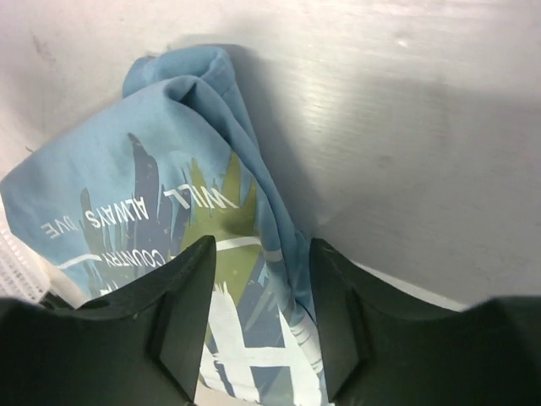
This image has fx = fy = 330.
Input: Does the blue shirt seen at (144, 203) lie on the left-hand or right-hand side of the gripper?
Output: I'm going with left.
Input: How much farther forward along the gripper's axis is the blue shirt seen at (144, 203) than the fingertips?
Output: Approx. 0.9 in.
